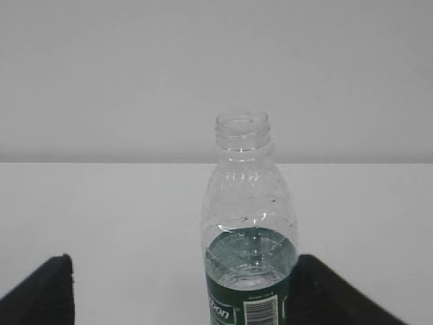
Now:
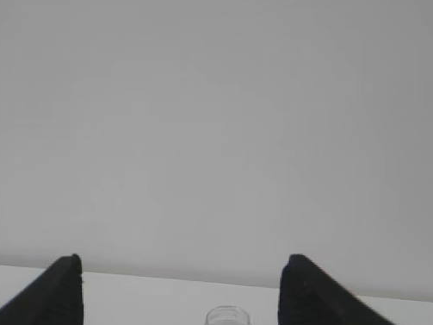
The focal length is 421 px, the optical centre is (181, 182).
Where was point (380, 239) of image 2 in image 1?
[411, 97]
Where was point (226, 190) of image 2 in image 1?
[238, 54]
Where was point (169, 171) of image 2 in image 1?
[173, 36]
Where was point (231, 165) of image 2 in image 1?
[242, 21]
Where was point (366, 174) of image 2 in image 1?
[398, 17]
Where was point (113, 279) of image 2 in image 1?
[122, 167]
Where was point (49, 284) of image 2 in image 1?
on the gripper
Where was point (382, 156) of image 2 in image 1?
out of view
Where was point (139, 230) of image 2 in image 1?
[146, 112]
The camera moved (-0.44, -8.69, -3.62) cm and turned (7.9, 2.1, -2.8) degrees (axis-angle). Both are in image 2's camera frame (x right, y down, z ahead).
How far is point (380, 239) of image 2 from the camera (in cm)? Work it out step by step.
Same point in image 1: (411, 97)
Lens distortion: small
Without the rotation = (411, 97) rotated by (-7.9, -2.1, 2.8) degrees = (390, 168)
Parallax in y = 168 - 239 = -71 px
Pixels from centre = 168 - 182 = -14 px
Depth = (focal length × move down - pixels from centre × move ahead) / parallax = (421 × (-8.69) - (-14) × (-3.62)) / (-71) = (-3658.49 - 50.68) / (-71) = -3709.17 / (-71) = 52.2 cm
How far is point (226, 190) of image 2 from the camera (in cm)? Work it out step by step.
Same point in image 1: (238, 54)
Lens distortion: small
Without the rotation = (238, 54) rotated by (-7.9, -2.1, 2.8) degrees = (225, 118)
Parallax in y = 118 - 190 = -72 px
Pixels from centre = 118 - 182 = -64 px
Depth = (focal length × move down - pixels from centre × move ahead) / parallax = (421 × (-8.69) - (-64) × (-3.62)) / (-72) = (-3658.49 - 231.68) / (-72) = -3890.17 / (-72) = 54.0 cm
